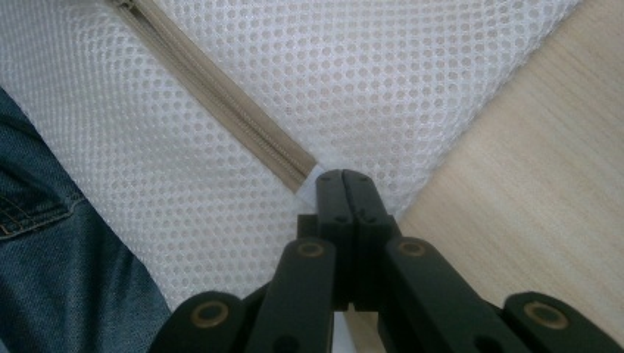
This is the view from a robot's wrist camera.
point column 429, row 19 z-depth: 10.9 centimetres
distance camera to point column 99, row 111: 12.3 centimetres
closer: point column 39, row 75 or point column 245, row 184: point column 245, row 184
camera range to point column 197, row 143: 9.9 centimetres
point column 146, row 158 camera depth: 11.0 centimetres
